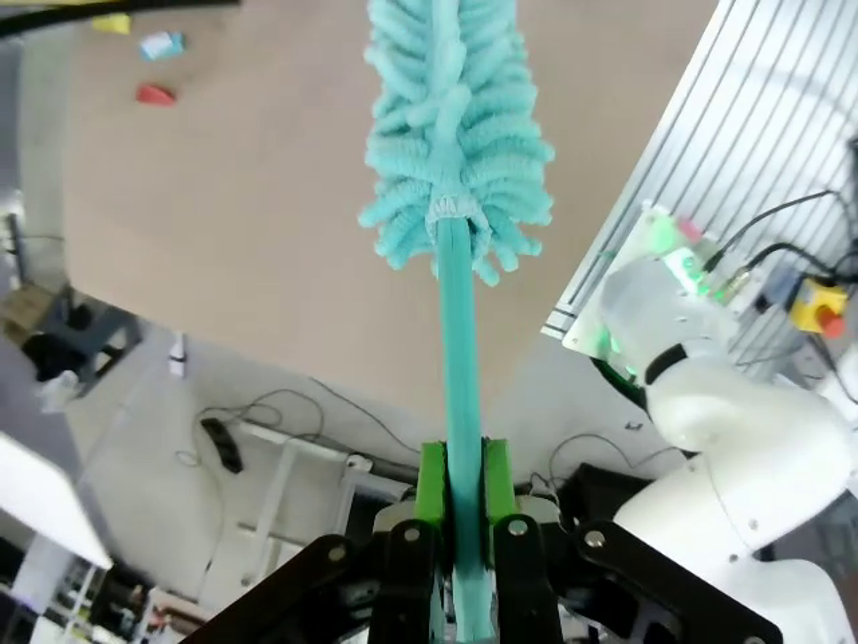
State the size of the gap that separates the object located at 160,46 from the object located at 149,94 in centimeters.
2.6

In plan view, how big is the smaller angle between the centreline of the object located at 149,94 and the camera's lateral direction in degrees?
17

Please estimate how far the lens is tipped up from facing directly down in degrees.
36

